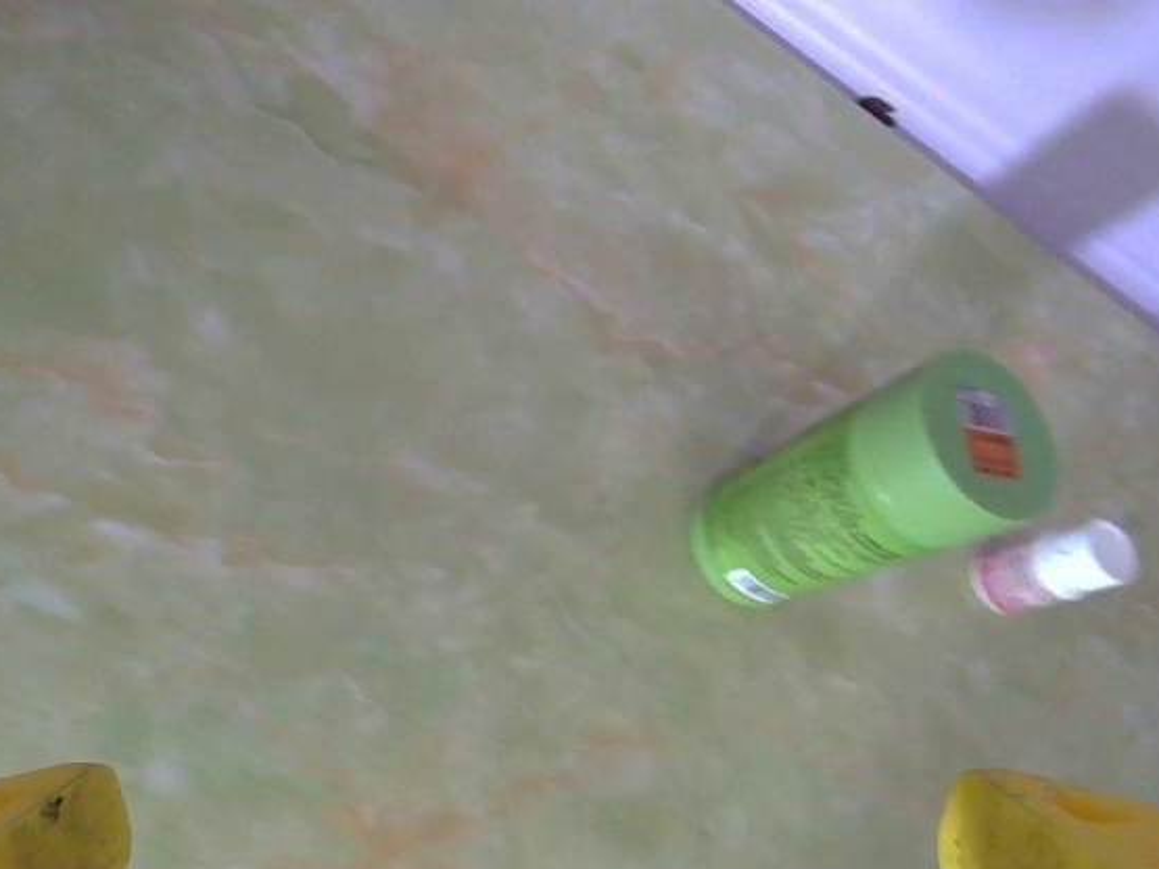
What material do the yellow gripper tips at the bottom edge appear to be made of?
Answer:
They appear to be made of plastic or rubber.
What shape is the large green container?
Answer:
It is roughly cylindrical.
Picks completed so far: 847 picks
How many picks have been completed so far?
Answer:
847 picks have been completed so far.
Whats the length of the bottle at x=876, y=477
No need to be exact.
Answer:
0.11m
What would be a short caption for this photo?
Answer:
Two containers on a marbled surface
